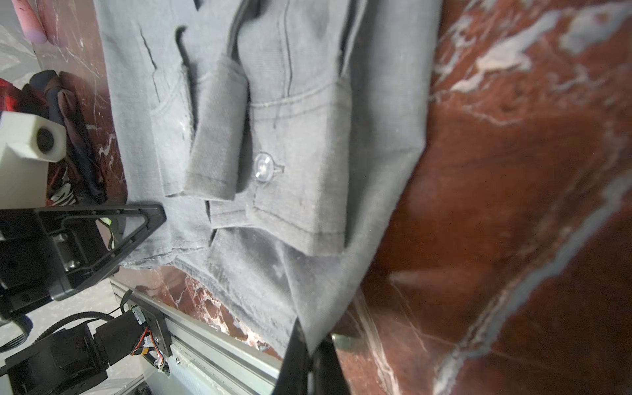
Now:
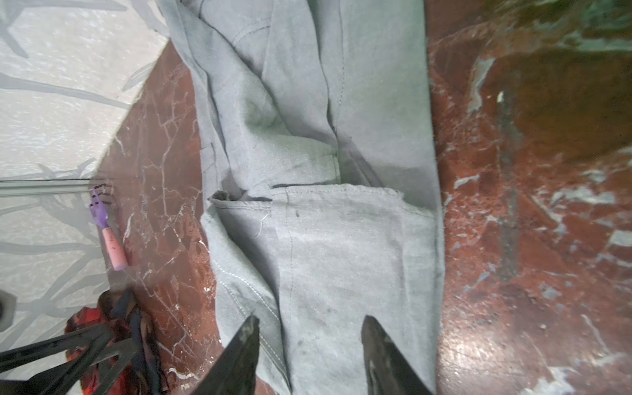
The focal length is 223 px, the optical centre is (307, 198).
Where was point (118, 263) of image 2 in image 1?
[27, 27]
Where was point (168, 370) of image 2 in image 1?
[99, 154]
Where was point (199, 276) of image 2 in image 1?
out of view
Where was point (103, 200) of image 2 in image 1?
out of view
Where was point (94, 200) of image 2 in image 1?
out of view
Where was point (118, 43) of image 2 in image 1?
out of view
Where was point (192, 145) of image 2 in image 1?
out of view
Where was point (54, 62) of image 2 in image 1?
out of view
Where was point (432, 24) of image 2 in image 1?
out of view
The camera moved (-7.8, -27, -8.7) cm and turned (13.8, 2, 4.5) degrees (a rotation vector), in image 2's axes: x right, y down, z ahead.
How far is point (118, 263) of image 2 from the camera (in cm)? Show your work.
Match in image 1: (27, 27)
Lens distortion: small, but non-square pixels can throw off triangulation
Estimated depth ≈ 49.1 cm
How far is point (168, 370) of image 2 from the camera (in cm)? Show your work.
Match in image 1: (99, 154)
Lens distortion: small, but non-square pixels can throw off triangulation
Estimated depth ≈ 43.8 cm
